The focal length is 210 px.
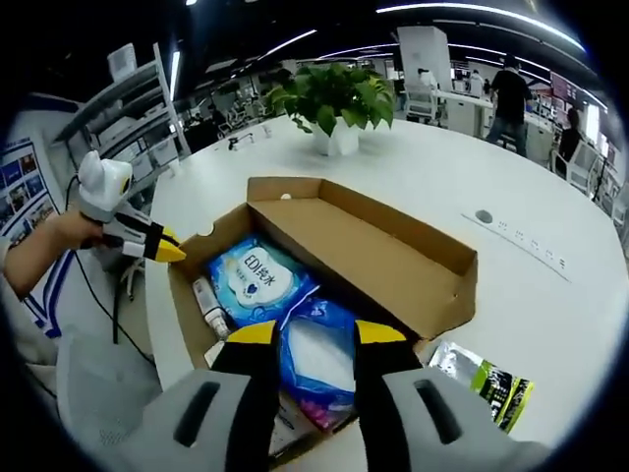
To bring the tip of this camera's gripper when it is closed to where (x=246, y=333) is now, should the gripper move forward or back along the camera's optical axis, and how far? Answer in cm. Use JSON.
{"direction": "back", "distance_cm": 4.0}

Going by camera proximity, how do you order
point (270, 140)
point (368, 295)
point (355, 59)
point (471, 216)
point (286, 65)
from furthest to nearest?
point (286, 65) → point (355, 59) → point (270, 140) → point (471, 216) → point (368, 295)

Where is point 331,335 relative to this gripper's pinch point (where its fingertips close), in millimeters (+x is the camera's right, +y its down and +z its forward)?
(4, 41, 49)

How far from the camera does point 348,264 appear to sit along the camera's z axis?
0.636 feet

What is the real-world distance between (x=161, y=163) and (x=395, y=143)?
7.048 feet

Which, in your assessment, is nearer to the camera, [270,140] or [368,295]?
[368,295]

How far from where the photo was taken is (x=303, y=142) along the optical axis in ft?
2.592

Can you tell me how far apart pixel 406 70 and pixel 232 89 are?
489.6 cm

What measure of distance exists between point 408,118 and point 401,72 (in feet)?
8.220

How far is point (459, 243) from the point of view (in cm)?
21.6

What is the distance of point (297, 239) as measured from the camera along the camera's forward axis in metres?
0.221

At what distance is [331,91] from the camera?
1.433 ft

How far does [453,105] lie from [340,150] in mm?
2651

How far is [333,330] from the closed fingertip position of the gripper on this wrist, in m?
0.063

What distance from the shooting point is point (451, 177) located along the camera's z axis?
41.6 centimetres

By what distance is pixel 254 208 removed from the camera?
0.288 m

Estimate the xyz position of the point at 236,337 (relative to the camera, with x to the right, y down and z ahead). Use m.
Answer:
(-0.037, 0.050, 0.084)

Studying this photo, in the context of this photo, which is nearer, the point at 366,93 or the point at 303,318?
the point at 303,318

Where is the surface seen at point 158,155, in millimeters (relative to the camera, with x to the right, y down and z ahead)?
(-1602, -785, 1569)

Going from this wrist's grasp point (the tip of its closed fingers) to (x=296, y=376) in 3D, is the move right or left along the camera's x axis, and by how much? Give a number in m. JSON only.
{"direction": "left", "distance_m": 0.027}

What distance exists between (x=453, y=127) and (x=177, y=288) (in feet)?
10.528

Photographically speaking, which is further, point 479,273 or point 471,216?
point 471,216

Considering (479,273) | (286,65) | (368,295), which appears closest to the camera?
(368,295)

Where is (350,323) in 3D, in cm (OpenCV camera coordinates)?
(3.1, 7.9, 16.7)

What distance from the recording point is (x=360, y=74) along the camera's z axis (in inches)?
16.69

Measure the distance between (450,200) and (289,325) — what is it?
1.240 feet

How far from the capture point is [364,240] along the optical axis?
25.6 centimetres
